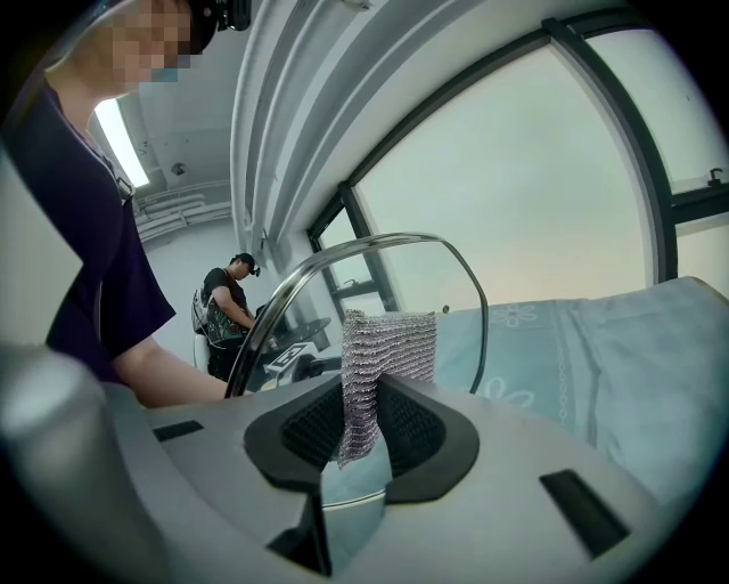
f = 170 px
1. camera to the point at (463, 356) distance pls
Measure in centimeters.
Approx. 38.6 centimeters.
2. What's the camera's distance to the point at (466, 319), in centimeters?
Approx. 57.0 centimeters.
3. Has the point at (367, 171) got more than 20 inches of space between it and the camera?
Yes.
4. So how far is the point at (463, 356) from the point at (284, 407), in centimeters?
Approx. 45.0 centimeters.
